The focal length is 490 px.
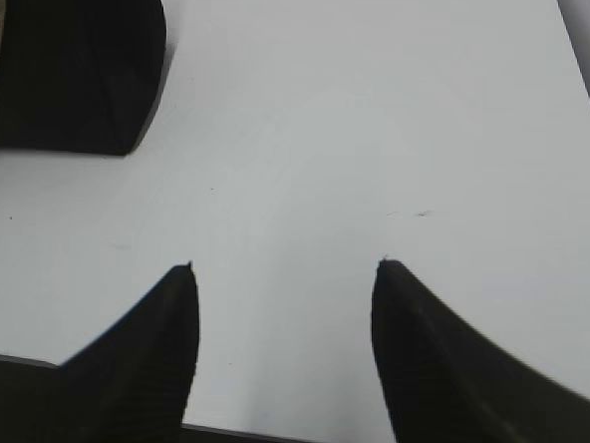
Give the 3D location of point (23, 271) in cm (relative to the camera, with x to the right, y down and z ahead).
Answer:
(-19.1, 3.5, 34.7)

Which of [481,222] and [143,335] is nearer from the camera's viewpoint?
[143,335]

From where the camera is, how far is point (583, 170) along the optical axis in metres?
0.417

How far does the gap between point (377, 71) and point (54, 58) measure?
280mm

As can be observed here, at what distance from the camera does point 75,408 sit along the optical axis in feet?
0.216

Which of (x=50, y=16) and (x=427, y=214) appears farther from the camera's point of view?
(x=427, y=214)

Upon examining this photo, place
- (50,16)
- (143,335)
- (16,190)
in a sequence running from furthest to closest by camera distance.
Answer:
1. (16,190)
2. (50,16)
3. (143,335)

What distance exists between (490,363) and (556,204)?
0.369m

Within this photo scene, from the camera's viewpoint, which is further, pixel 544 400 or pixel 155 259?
pixel 155 259

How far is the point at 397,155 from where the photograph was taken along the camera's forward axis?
1.365 feet

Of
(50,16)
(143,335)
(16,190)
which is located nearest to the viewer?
(143,335)

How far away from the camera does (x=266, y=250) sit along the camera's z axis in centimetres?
36.5

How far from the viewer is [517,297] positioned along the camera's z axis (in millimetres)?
355

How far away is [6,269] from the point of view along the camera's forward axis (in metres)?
0.348

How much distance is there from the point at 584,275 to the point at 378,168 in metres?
0.172

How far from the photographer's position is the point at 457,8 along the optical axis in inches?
20.55

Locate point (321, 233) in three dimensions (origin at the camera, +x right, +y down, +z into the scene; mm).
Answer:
(20, 9, 374)

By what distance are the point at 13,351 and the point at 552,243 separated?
15.28 inches

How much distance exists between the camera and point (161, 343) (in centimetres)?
8.9

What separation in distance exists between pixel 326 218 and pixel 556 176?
201mm

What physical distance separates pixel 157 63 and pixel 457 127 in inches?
10.58

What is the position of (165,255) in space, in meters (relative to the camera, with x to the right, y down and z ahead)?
(-0.094, 0.025, 0.359)

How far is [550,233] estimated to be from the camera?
38.4cm
